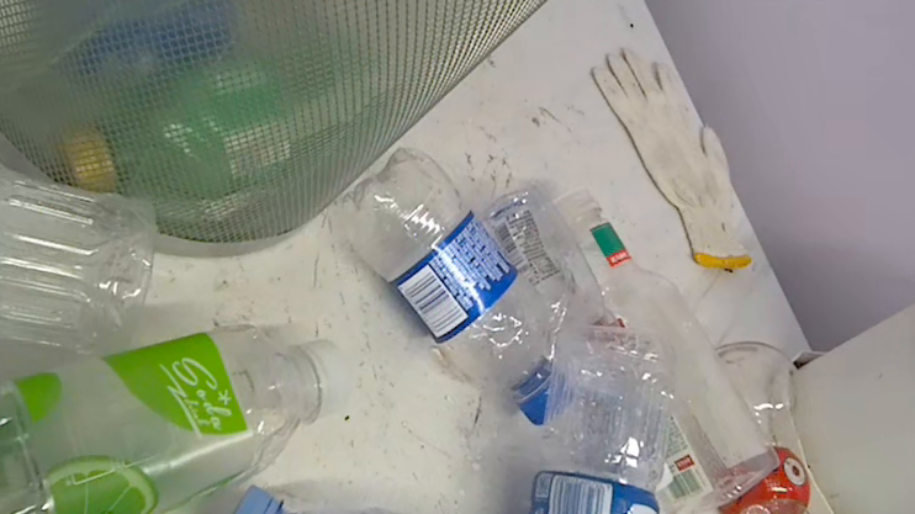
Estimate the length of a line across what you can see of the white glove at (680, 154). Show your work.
Physical size ≈ 21.4 cm
Endpoints: (622, 49), (743, 267)
Size in the image = √((743 - 622)² + (267 - 49)²) = 249 px
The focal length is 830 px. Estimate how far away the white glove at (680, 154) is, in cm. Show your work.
Depth = focal length × physical size / size in the image = 830 × 21.4 / 249 = 71.3 cm
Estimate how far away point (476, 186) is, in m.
0.557
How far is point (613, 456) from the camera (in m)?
0.440
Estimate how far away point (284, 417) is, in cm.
33.1
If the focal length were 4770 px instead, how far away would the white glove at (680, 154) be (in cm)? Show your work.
Depth = focal length × physical size / size in the image = 4770 × 21.4 / 249 = 410.0 cm
